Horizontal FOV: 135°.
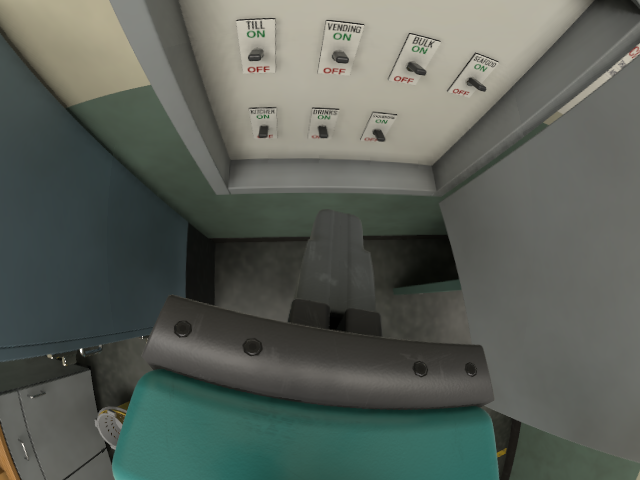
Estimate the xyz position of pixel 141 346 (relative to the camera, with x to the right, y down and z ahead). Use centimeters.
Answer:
(-105.3, 62.8, 127.4)

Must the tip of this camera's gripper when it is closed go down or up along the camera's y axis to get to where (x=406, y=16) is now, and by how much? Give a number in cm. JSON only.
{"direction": "up", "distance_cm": 22.7}

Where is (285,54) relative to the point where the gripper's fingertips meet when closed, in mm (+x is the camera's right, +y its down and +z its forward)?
(-44, -210, 123)

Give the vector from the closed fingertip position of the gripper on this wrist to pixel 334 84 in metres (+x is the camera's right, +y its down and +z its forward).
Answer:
(0.013, -0.201, 0.177)

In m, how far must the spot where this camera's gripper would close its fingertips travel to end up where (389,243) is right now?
1.51

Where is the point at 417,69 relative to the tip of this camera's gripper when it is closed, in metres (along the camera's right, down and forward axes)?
(0.102, -0.189, 0.113)

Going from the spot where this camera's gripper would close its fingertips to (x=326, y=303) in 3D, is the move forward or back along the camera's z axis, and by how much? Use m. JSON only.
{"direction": "back", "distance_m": 0.051}

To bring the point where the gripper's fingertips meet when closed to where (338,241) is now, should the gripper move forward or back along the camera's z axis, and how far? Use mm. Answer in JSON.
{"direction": "back", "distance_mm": 28}

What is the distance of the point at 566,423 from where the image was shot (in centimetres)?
22.1

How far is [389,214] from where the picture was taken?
1.09 metres

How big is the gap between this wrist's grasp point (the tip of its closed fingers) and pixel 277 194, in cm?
73.1

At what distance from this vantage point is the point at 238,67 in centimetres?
26.6

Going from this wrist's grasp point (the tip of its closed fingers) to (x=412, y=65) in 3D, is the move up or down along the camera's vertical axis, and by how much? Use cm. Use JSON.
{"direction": "up", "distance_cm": 20.0}

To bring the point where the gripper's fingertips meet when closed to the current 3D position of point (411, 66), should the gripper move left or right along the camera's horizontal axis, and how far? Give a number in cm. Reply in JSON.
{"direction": "right", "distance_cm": 9.9}

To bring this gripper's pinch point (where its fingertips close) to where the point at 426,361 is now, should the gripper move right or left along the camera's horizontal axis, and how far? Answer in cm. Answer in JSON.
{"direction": "right", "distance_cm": 2.4}

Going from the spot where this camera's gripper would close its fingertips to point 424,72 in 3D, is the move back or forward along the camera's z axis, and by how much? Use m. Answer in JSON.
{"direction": "forward", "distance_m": 0.115}

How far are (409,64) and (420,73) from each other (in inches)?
0.92

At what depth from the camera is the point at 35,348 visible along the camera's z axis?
225mm
